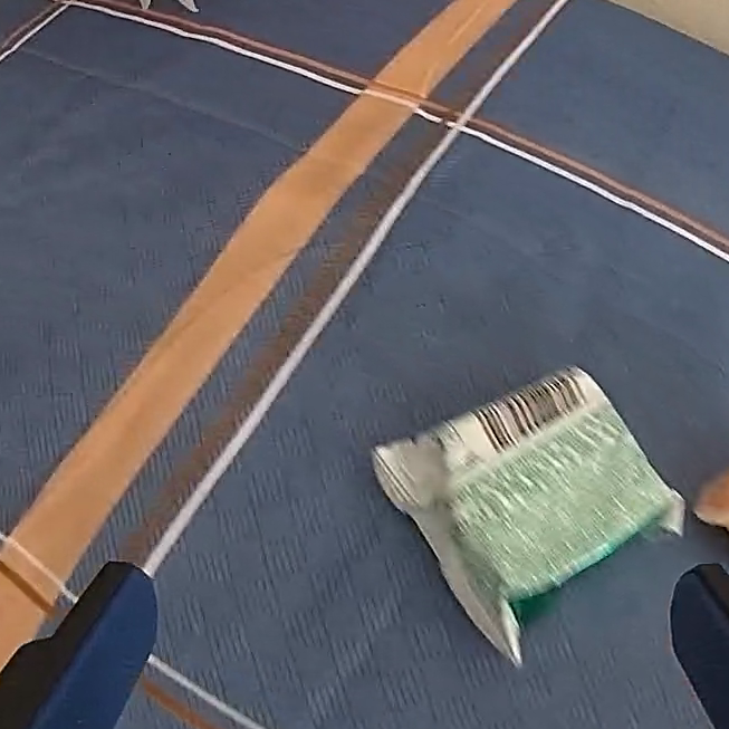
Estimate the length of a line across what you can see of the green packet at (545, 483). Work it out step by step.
True size ≈ 6.6 cm
Endpoints: (439, 562), (626, 425)
Size in pixels = sqrt((626 - 439)^2 + (562 - 425)^2) = 232 px
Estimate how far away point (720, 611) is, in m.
0.092
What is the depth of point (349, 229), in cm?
23.9
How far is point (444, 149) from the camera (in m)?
0.261
